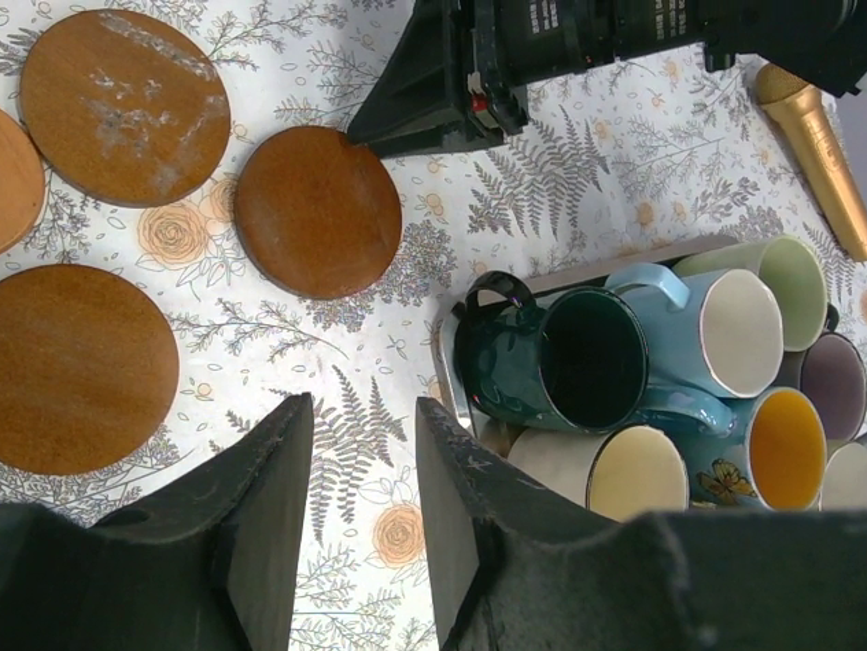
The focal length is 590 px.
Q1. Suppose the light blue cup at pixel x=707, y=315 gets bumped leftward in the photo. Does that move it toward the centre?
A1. Yes

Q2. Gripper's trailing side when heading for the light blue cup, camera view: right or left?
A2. Left

